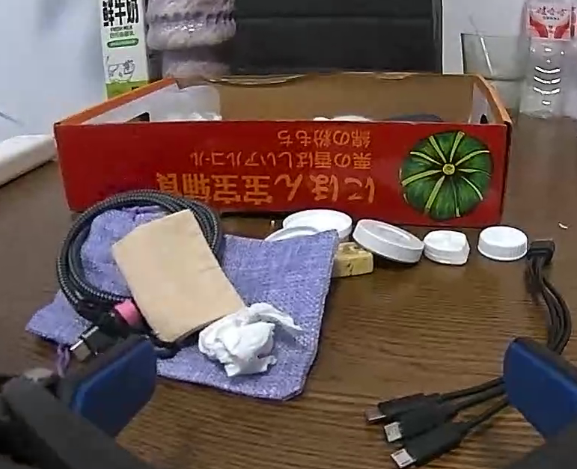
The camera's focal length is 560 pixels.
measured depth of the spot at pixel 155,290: 0.245 metres
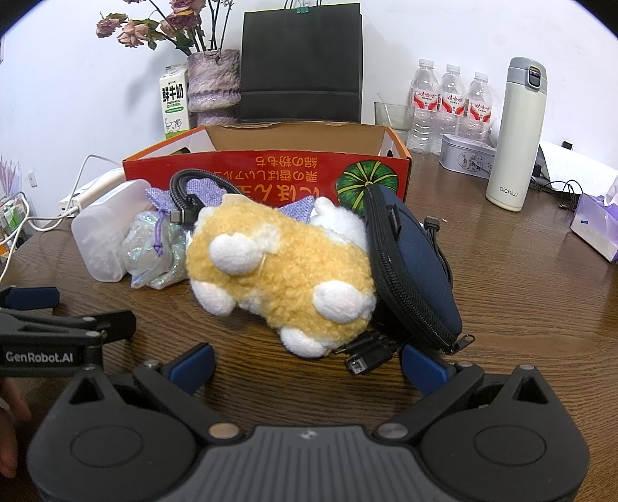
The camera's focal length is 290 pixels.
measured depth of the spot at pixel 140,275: 0.184 metres
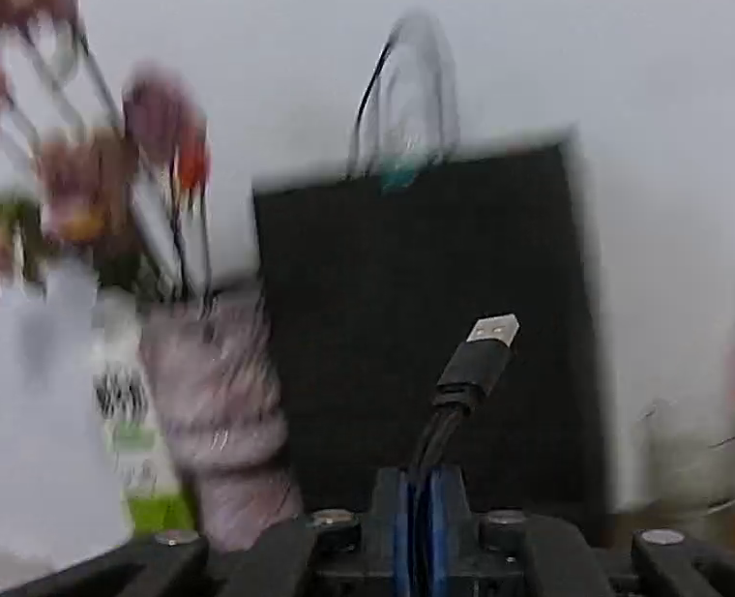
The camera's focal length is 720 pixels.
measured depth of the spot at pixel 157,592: 0.075 metres
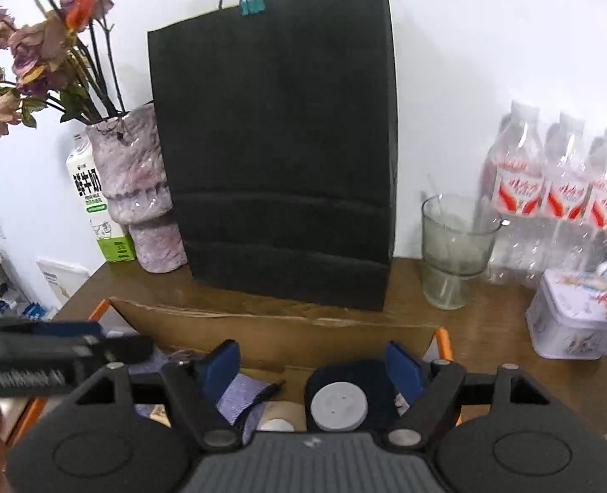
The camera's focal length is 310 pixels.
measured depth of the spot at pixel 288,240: 0.327 metres
